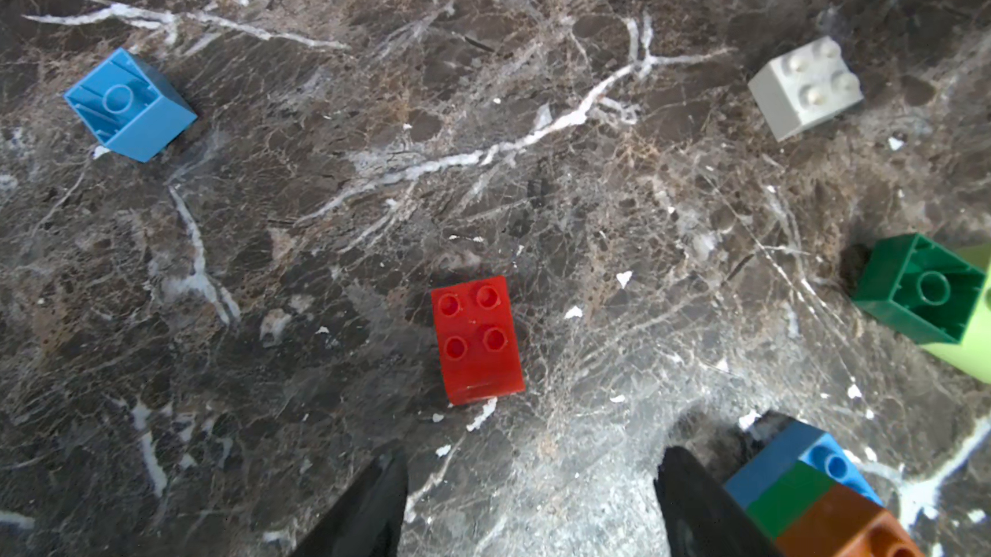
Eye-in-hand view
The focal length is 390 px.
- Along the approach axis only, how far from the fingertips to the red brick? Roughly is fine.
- 63 millimetres forward.
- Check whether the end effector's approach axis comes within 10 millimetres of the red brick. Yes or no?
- no
